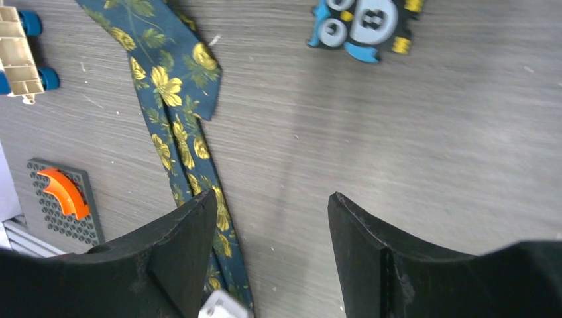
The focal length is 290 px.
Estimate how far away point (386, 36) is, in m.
0.18
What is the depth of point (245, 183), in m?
0.30
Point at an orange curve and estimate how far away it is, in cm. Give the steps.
Position in the image: (61, 188)
Edge pixels: (43, 169), (83, 216)
Span in pixels = √((83 − 43)² + (216 − 169)²) = 62 px
Physical span ≈ 8.6 cm
Distance = focal length × physical span ÷ span in pixels = 290 × 8.6 ÷ 62 = 40.2 cm
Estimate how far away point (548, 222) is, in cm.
19.9
